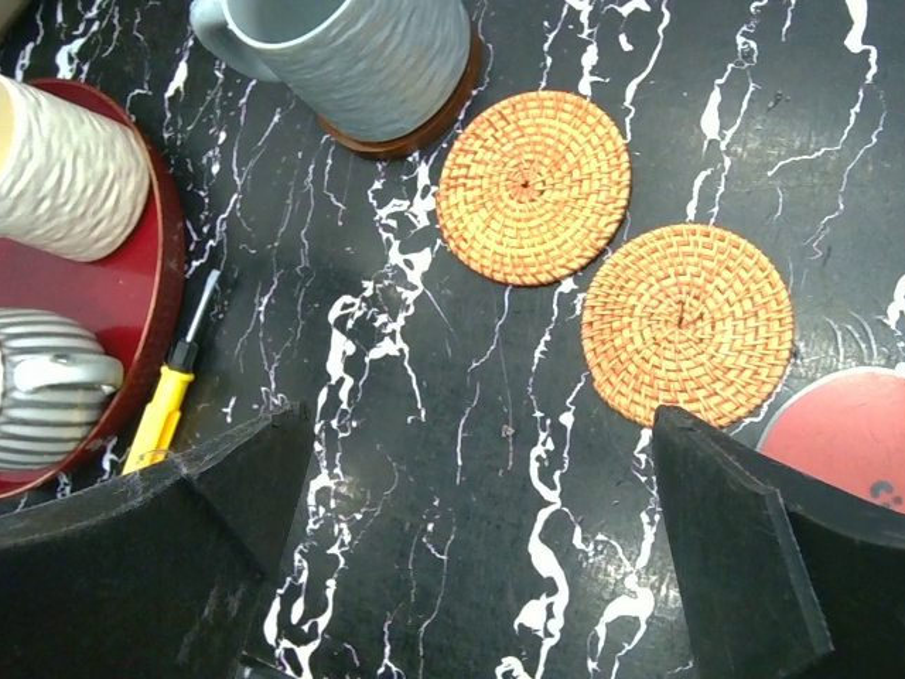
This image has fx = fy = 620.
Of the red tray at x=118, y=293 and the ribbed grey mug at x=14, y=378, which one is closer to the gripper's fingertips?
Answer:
The ribbed grey mug.
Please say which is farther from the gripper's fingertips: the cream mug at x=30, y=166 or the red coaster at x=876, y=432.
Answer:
The cream mug.
